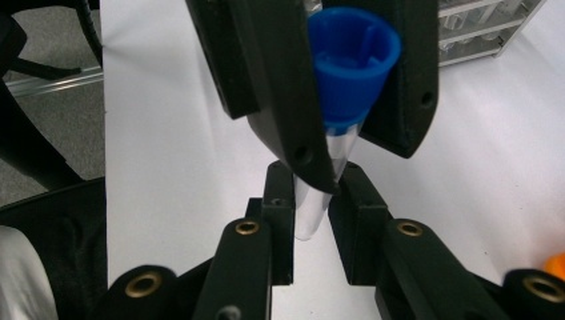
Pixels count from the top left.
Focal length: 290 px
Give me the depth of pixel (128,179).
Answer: Maybe 23.6 cm.
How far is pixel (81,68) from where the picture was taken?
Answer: Roughly 120.6 cm.
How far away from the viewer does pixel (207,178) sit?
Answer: Close to 23.3 cm.
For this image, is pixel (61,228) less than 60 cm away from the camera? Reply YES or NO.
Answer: YES
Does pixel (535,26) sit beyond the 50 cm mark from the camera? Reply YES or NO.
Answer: NO
